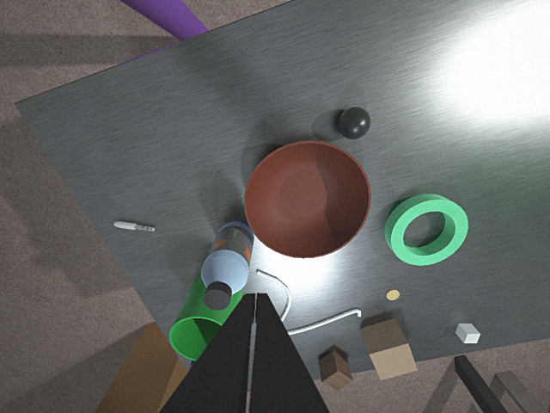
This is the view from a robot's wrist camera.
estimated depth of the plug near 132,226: 381 millimeters
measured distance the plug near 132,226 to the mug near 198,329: 200 millimeters
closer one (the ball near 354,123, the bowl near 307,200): the ball
